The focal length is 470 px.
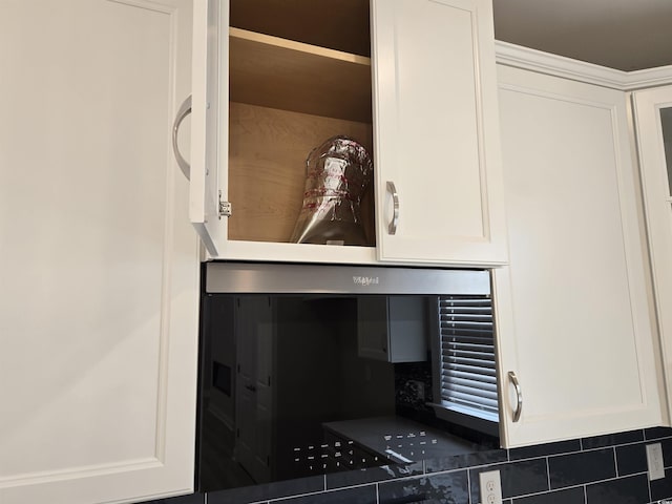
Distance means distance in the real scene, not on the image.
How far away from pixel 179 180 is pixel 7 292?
0.34 m

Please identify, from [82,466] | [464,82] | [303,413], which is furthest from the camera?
[464,82]

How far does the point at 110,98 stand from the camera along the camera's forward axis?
34.4 inches

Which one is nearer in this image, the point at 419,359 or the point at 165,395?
the point at 165,395

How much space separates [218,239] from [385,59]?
575 mm

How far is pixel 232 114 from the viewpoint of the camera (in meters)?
1.23

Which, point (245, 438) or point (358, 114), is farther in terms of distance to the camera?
point (358, 114)

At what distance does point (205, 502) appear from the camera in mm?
1106

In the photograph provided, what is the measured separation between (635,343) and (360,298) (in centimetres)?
85

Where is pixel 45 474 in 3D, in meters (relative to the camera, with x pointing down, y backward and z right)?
(0.36, -0.76, -0.47)

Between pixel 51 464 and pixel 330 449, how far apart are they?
0.49 meters

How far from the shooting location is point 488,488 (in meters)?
1.41

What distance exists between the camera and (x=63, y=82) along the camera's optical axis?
85cm

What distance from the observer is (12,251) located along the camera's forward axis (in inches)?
31.0

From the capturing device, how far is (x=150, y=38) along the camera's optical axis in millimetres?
913

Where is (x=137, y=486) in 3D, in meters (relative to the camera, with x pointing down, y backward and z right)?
(0.40, -0.80, -0.34)

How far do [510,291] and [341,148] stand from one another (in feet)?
1.82

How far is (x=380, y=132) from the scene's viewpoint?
39.4 inches

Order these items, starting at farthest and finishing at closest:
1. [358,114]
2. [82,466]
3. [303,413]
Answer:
[358,114] → [303,413] → [82,466]

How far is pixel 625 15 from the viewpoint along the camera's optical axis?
4.84 feet

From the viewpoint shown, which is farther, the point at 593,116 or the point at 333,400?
the point at 593,116

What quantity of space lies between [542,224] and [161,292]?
0.97 meters

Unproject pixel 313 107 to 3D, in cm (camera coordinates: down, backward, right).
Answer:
(-39, -128, -6)
